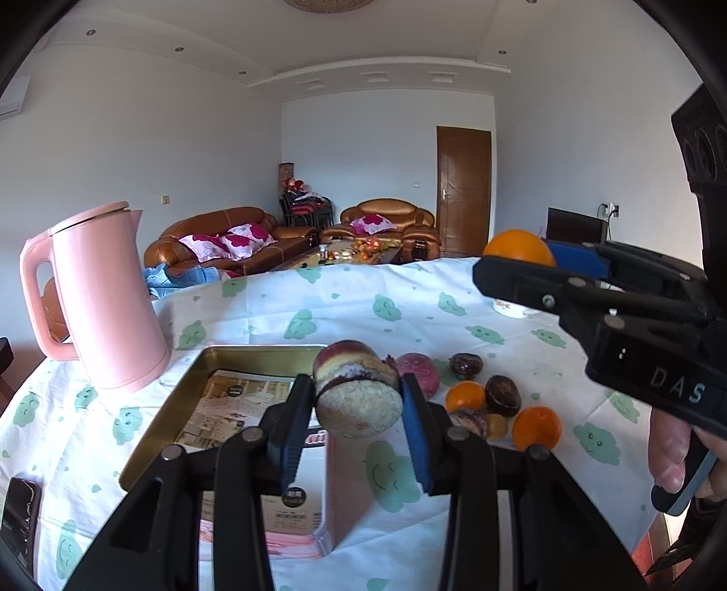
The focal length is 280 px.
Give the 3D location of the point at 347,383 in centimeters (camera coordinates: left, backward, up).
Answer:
(0.3, -10.1, -2.7)

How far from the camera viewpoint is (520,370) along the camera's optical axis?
0.300 m

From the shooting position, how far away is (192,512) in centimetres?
5.1

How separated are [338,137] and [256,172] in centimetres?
145.9

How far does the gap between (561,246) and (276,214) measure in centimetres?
464.2

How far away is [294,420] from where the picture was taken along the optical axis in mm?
86

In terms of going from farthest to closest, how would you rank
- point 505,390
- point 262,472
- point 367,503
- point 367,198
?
point 367,198
point 505,390
point 367,503
point 262,472

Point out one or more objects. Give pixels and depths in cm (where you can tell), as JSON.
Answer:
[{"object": "gold tin box", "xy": [182, 404], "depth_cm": 22.0}, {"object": "pink kettle", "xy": [102, 297]}, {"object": "white cloth", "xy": [319, 308], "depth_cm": 44.7}, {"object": "dark phone", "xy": [17, 513]}]

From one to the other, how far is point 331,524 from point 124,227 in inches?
14.28

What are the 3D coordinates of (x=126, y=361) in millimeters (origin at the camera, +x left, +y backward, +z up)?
(281, -252, -62)

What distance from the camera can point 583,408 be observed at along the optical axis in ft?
0.730

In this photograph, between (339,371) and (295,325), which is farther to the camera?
(295,325)

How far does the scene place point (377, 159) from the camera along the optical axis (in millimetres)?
3925

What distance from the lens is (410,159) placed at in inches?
150.67

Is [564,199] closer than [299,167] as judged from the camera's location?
Yes

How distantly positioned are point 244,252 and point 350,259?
3.828 feet

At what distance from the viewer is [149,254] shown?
6.609 ft

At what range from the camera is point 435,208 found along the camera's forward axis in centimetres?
404.6
